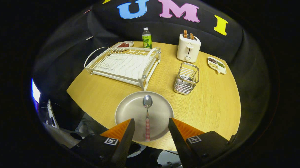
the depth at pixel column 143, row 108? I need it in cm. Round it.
27 cm

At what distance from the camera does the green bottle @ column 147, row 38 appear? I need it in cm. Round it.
45 cm

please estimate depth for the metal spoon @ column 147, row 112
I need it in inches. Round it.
10 in

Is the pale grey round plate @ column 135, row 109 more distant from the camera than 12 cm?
yes

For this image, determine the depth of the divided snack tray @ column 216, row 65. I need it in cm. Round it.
39 cm

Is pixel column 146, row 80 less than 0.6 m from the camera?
yes

